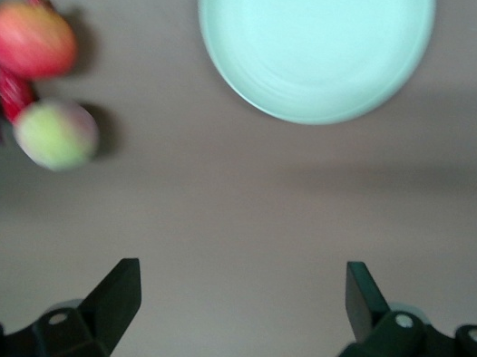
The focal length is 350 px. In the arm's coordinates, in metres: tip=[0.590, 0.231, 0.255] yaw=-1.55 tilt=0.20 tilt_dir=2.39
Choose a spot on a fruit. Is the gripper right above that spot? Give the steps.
Fruit: at (30, 39)
Going straight down, the gripper lands at: (288, 136)
Error right in the picture ≈ -0.266 m
Error up in the picture ≈ 0.114 m
Picture right, in the arm's axes = (cos(yaw), sin(yaw)) = (cos(-1.55), sin(-1.55)) = (0.021, -1.000)
Picture up, in the arm's axes = (-sin(yaw), cos(yaw)) = (1.000, 0.021)
Move = error right · picture right + error up · picture up = -0.266 · (0.021, -1.000) + 0.114 · (1.000, 0.021) = (0.108, 0.268) m
New position = tip + move = (0.590, 0.231) + (0.108, 0.268) = (0.698, 0.499) m
Length of the move = √(0.108² + 0.268²) = 0.289 m
Lined up (within 0.02 m)? 0.289 ≥ 0.02, so no
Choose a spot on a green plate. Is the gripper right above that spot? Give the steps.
Green plate: at (316, 10)
Going straight down, the gripper lands at: (288, 136)
Error right in the picture ≈ 0.030 m
Error up in the picture ≈ 0.138 m
Picture right, in the arm's axes = (cos(yaw), sin(yaw)) = (cos(-1.55), sin(-1.55)) = (0.021, -1.000)
Picture up, in the arm's axes = (-sin(yaw), cos(yaw)) = (1.000, 0.021)
Move = error right · picture right + error up · picture up = 0.030 · (0.021, -1.000) + 0.138 · (1.000, 0.021) = (0.139, -0.027) m
New position = tip + move = (0.590, 0.231) + (0.139, -0.027) = (0.729, 0.204) m
Length of the move = √(0.139² + (-0.027)²) = 0.142 m
Lined up (within 0.02 m)? 0.142 ≥ 0.02, so no
